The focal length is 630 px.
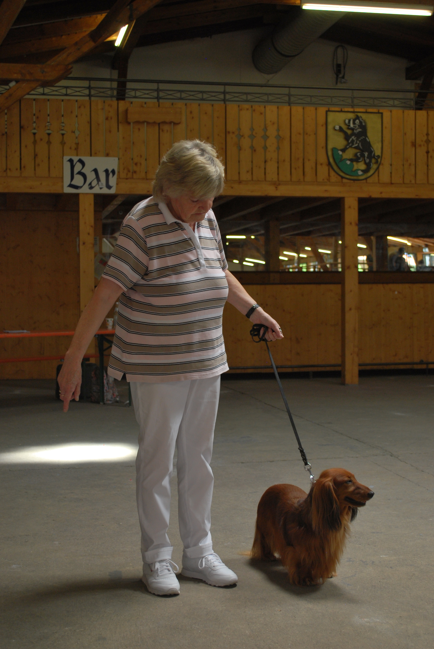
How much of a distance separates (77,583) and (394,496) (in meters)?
1.96

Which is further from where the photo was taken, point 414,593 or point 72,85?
point 72,85

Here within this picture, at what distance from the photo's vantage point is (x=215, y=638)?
203cm

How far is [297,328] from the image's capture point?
34.4ft

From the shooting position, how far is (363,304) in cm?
1061

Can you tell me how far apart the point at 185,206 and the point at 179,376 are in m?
0.62

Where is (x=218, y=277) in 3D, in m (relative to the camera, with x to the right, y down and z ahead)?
(0.00, -0.18, 2.40)

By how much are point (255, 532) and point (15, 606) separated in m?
1.04

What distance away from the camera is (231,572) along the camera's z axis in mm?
2455

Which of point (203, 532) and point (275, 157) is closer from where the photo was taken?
point (203, 532)

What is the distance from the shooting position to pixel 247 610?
223 cm

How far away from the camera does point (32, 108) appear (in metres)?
8.25

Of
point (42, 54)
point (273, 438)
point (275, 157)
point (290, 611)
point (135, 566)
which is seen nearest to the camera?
point (290, 611)

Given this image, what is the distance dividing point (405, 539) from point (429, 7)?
741 centimetres

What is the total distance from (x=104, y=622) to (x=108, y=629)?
6cm

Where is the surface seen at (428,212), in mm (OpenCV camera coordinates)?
(3866, -2054, 11508)

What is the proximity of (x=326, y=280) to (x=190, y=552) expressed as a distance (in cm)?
938

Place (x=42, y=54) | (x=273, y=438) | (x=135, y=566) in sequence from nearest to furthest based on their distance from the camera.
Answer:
(x=135, y=566) → (x=273, y=438) → (x=42, y=54)

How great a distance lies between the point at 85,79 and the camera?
8470 mm

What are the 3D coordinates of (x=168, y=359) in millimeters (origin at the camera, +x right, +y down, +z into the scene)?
(-177, 128, 2282)

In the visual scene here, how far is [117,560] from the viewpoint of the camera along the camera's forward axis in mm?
2696

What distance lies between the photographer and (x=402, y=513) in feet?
10.9

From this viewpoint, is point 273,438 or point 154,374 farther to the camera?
point 273,438
